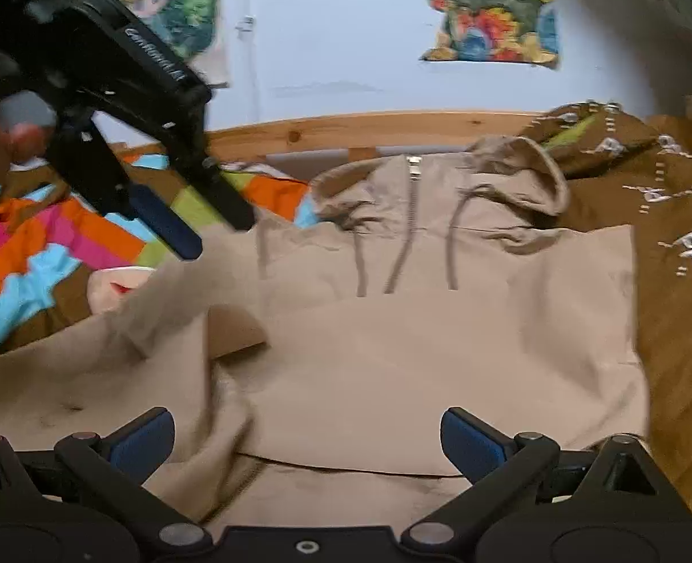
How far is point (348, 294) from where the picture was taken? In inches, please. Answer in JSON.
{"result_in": 16.2}
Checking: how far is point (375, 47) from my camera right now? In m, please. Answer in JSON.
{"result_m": 0.634}
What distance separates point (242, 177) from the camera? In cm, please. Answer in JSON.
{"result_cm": 61.9}
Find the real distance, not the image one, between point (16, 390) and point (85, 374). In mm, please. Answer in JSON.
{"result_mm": 70}
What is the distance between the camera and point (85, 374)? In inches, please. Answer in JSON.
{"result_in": 12.8}
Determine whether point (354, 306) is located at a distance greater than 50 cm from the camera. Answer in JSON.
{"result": false}
